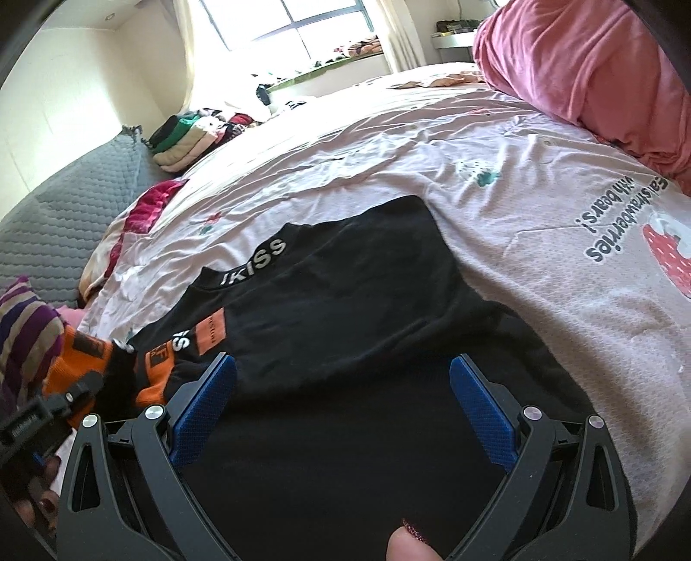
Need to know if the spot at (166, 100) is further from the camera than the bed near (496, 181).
Yes.
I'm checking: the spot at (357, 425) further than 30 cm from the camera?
No.
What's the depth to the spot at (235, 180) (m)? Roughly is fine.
0.60
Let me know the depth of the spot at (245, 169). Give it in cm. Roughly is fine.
68
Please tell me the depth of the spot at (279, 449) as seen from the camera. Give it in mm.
143
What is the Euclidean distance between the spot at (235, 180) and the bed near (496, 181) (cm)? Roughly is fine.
59
